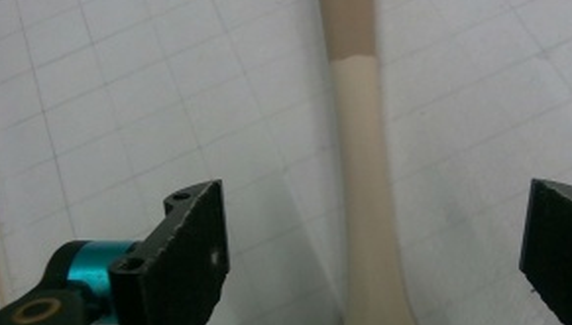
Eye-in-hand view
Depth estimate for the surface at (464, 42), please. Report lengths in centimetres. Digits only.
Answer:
14.3
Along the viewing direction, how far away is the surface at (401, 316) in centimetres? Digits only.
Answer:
11.4
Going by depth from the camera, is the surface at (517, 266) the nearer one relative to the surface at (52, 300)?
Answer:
no
